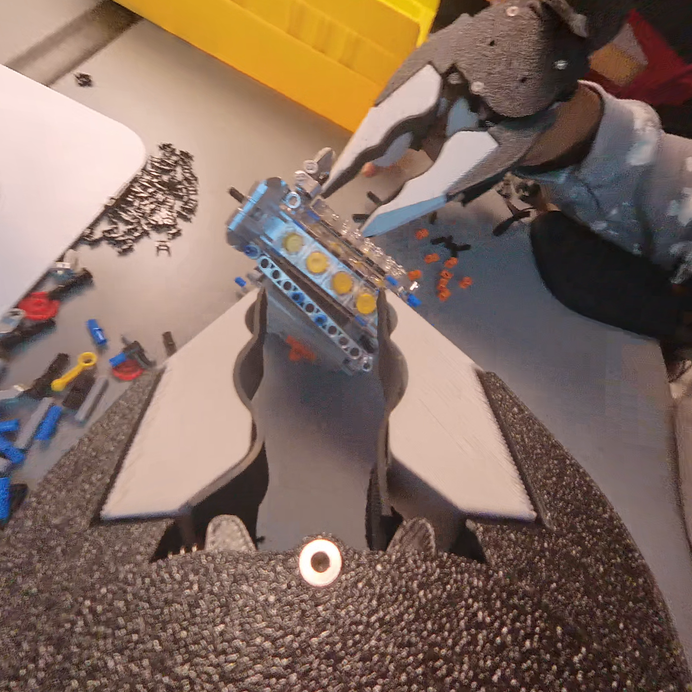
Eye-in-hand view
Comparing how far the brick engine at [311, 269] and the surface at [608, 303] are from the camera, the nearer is the brick engine at [311, 269].
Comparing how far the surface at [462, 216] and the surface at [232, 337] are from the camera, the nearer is the surface at [232, 337].
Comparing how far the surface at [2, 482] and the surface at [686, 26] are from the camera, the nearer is the surface at [2, 482].
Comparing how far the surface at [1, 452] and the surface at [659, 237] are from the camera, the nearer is the surface at [1, 452].
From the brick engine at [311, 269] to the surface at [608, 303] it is 325 millimetres.
